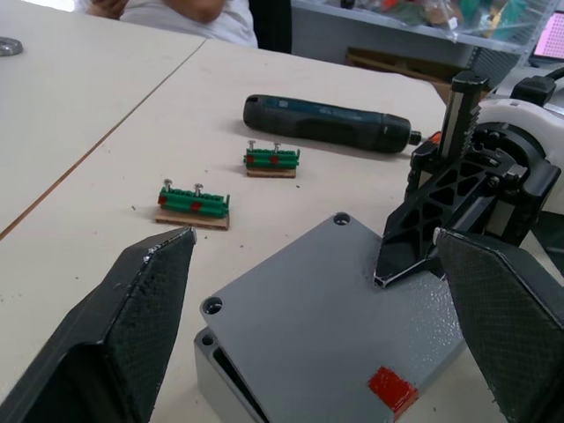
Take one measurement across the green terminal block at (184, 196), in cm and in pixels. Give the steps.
True size ≈ 4.7 cm
Endpoints: (160, 193), (228, 204)
Size in pixels = √((228 − 160)² + (204 − 193)²) = 69 px
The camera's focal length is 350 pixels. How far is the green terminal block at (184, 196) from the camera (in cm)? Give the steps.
Distance from the camera = focal length × true size / size in pixels = 350 × 4.7 / 69 = 23.8 cm
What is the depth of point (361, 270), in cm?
13.7
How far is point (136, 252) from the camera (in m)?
0.07
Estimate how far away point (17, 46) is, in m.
0.41
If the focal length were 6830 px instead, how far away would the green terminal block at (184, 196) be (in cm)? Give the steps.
Distance from the camera = focal length × true size / size in pixels = 6830 × 4.7 / 69 = 465.2 cm
